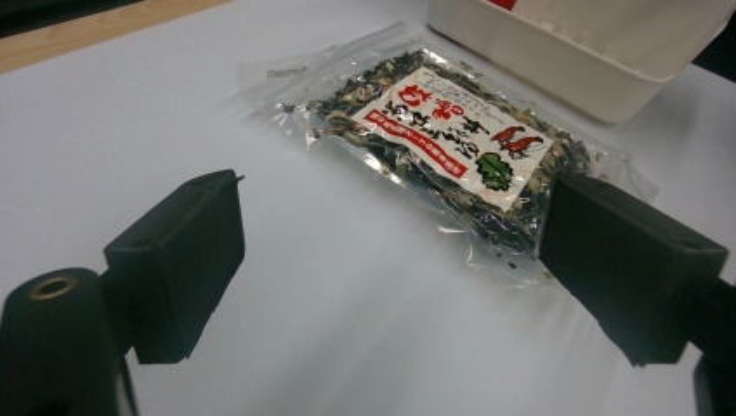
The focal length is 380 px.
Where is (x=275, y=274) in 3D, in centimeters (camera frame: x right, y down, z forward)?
(-4.8, 3.4, 19.4)

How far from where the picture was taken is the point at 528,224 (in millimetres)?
224

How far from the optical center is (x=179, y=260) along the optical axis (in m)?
0.070

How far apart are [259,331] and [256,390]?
0.084 ft

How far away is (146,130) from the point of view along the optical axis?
23.8cm

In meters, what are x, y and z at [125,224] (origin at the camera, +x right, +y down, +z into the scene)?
(-0.127, 0.008, 0.196)

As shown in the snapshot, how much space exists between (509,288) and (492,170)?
7.7cm

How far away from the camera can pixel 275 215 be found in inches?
8.51

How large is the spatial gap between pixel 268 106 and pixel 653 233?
0.805ft

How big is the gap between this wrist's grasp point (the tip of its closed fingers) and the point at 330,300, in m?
0.101

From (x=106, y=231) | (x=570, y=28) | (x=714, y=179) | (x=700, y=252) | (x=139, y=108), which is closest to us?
(x=700, y=252)

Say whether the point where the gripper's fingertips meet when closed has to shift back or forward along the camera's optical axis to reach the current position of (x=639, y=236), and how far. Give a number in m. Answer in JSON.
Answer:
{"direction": "back", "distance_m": 0.037}

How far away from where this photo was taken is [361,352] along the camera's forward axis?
178mm

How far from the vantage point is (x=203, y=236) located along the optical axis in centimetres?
7.9

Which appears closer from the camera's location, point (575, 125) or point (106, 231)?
point (106, 231)

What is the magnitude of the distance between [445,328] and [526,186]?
111mm

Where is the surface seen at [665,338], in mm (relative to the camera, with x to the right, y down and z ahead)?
(55, 24, 69)

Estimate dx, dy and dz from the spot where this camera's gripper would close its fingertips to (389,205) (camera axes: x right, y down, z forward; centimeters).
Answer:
(0.9, 0.3, 12.8)

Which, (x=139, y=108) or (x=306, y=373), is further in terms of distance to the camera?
(x=139, y=108)

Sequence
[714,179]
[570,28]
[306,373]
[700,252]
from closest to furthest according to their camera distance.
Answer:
[700,252], [306,373], [714,179], [570,28]

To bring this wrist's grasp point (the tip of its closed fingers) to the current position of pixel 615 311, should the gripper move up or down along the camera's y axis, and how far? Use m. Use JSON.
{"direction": "down", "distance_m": 0.026}

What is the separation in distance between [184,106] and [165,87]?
25mm

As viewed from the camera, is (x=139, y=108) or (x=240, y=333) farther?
(x=139, y=108)

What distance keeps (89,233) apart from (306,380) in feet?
0.436

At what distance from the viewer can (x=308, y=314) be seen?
0.185 meters

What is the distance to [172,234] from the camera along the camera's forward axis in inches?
2.70

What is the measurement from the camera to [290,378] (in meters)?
0.166
